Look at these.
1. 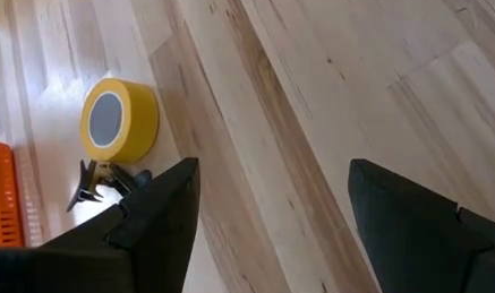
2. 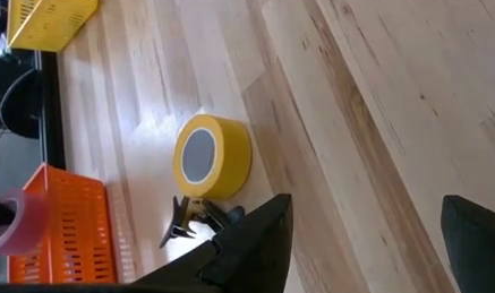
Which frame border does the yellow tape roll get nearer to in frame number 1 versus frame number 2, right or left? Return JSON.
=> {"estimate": "left"}
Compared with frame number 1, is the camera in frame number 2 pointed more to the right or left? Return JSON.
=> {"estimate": "left"}
